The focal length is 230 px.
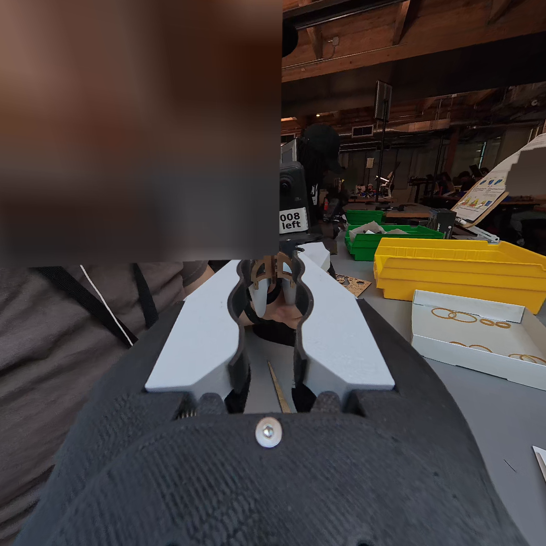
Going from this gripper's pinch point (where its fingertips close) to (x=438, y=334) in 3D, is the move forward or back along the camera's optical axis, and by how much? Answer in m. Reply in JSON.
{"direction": "forward", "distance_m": 0.238}

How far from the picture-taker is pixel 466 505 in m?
0.041

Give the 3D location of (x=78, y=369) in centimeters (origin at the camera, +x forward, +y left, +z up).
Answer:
(20.0, 16.9, -8.4)

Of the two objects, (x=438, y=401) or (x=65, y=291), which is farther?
(x=65, y=291)

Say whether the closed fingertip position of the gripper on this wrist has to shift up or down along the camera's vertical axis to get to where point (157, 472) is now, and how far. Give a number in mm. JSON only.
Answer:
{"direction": "down", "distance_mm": 52}

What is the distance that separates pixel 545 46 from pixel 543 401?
18.903ft

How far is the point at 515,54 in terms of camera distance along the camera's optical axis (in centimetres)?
339.9

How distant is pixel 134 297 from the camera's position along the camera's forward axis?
0.262 metres

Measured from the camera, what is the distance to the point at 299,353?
0.238ft

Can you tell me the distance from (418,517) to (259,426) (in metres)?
0.032

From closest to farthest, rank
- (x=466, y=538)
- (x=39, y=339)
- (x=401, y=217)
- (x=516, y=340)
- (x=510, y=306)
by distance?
(x=466, y=538) → (x=39, y=339) → (x=516, y=340) → (x=510, y=306) → (x=401, y=217)

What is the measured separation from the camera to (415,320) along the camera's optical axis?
0.436 metres

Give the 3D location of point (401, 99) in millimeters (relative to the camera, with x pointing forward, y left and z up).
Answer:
(4125, -2317, 3116)

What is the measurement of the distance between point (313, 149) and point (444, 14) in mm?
4382

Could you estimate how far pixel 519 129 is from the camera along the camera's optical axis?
471.5 centimetres

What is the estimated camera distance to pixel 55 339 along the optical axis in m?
0.187

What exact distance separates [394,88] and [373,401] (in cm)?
562.7

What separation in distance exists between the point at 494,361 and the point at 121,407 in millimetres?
412

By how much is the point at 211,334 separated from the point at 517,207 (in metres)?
4.609

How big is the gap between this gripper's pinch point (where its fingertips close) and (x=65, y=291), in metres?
0.181

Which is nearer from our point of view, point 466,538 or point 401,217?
point 466,538

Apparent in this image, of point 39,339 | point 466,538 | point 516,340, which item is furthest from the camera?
point 516,340

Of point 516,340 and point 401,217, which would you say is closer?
point 516,340

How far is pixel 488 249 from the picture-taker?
58.1 centimetres

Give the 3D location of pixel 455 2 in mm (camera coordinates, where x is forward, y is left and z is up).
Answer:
(3270, -2600, 3866)

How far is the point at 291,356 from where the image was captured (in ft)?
1.169

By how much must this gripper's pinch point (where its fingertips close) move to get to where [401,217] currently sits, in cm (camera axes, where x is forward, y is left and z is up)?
(150.2, -92.7, 38.8)
